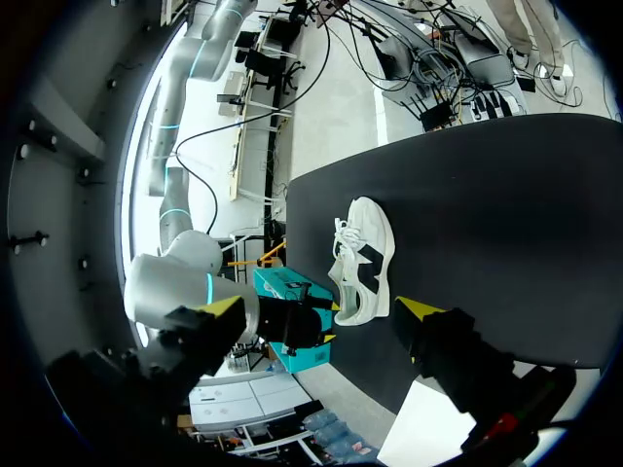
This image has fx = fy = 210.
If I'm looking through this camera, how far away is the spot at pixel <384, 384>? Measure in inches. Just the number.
16.2
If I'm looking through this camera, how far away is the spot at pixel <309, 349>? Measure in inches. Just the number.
23.1
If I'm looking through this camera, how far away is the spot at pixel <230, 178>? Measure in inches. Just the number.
122.6
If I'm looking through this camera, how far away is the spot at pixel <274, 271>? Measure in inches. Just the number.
33.8
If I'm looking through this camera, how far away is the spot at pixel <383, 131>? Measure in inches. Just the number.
52.4
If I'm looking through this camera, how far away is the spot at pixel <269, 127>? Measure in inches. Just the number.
132.4
